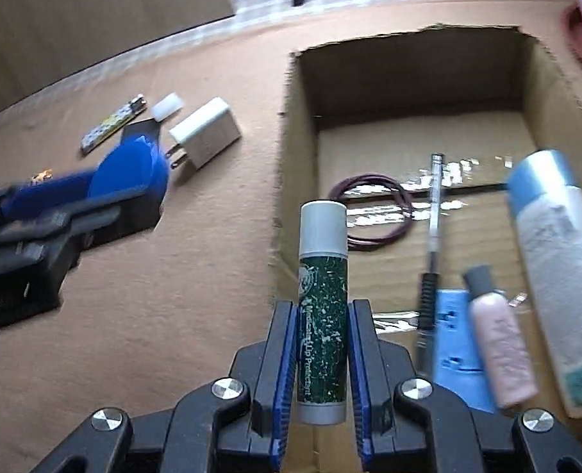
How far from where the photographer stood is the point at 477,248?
213 mm

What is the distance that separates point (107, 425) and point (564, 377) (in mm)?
183

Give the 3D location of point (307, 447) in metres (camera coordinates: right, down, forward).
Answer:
(0.007, 0.105, 0.177)

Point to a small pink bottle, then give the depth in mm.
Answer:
(501, 346), 160 mm

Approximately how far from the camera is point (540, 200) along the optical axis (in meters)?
0.18

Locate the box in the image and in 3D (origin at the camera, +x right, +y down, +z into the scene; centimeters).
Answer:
(296,164), at (0.3, -4.1, 22.6)

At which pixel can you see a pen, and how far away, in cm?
[431, 240], 21.9 cm

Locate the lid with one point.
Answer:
[168,107]

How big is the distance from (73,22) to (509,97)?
1.758ft

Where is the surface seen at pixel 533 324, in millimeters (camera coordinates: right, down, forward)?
(128, 49, 180)

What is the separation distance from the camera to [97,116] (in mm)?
401

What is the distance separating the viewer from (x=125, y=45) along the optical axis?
1.516 feet

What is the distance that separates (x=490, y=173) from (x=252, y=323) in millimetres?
178

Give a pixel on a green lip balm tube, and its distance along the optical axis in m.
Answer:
(320,311), 0.116 m

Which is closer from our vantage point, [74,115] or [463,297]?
[463,297]

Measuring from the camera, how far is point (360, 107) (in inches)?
11.00

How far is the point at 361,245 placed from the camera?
9.22 inches

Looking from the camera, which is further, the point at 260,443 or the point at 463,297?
the point at 463,297

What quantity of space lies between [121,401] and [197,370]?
0.213 feet

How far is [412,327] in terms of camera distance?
0.20 m

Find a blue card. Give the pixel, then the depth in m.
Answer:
(454, 343), 0.184 m

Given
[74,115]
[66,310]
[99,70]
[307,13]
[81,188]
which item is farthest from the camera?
[99,70]

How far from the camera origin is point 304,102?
0.26 m
